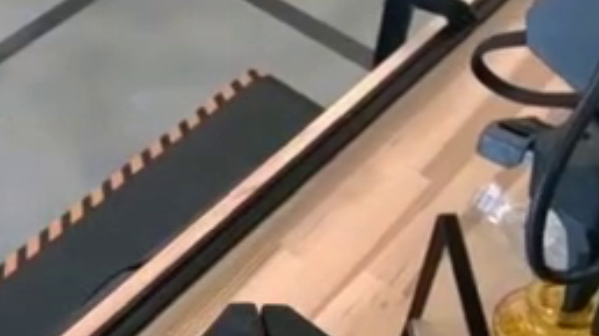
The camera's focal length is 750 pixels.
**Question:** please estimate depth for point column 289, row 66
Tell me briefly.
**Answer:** From the lens, point column 289, row 66 is about 206.5 cm away.

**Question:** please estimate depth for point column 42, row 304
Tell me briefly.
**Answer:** From the lens, point column 42, row 304 is about 154.6 cm away.

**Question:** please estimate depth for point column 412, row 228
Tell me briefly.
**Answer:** From the lens, point column 412, row 228 is about 68.4 cm away.

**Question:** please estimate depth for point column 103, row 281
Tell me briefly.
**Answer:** From the lens, point column 103, row 281 is about 158.6 cm away.

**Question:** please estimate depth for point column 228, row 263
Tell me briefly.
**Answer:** From the lens, point column 228, row 263 is about 65.1 cm away.

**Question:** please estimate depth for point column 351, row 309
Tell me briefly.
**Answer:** From the lens, point column 351, row 309 is about 62.9 cm away.

